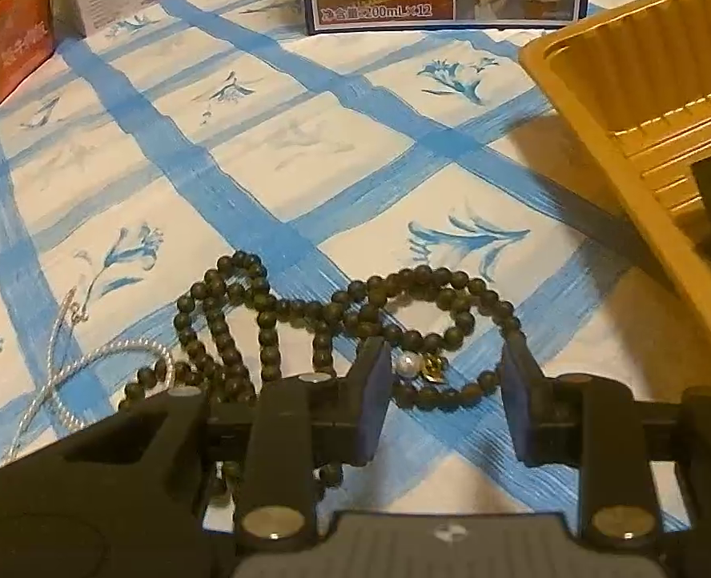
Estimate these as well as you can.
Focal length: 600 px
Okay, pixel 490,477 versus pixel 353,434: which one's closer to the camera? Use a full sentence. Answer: Between pixel 490,477 and pixel 353,434, the one closer to the camera is pixel 353,434.
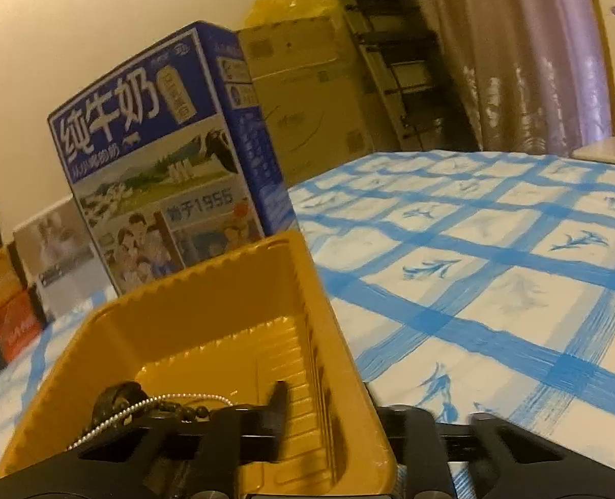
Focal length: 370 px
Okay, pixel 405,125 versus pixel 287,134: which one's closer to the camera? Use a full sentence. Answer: Between pixel 405,125 and pixel 287,134, the one closer to the camera is pixel 287,134.
